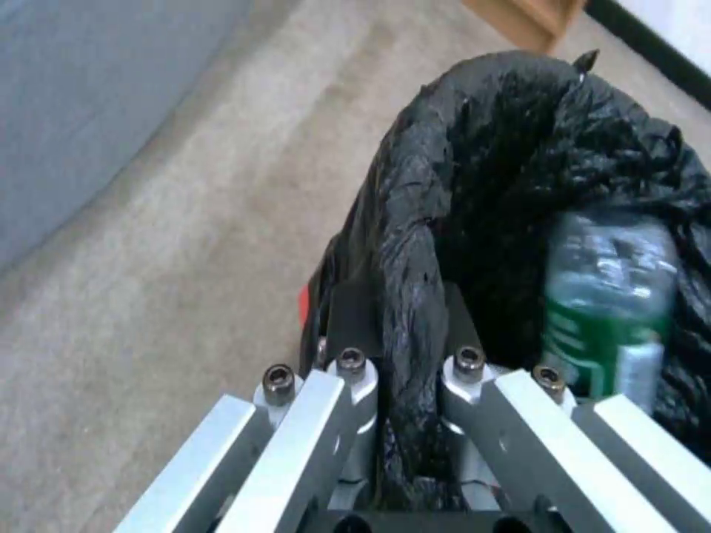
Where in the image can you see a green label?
[598,342]

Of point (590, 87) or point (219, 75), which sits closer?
point (590, 87)

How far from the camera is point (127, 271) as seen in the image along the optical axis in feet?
1.188

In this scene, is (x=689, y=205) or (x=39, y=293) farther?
(x=39, y=293)

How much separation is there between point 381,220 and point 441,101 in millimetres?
52

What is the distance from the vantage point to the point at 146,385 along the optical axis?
0.331m

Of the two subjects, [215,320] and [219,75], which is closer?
[215,320]

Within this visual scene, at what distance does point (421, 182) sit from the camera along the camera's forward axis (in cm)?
12.5

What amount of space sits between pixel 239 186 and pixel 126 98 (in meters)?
0.130

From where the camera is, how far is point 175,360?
1.136 ft

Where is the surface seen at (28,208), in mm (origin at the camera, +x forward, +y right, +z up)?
(316, -291, 42)

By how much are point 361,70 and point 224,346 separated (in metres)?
0.397

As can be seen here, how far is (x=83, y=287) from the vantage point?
13.57 inches

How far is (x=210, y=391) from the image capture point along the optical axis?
34.5cm

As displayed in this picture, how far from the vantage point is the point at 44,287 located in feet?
1.097

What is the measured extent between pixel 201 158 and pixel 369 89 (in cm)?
27.3

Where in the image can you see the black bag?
[415, 296]

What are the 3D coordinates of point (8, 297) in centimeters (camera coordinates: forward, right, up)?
(32.3, -31.5, -1.7)

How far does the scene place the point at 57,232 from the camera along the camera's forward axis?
1.163 feet
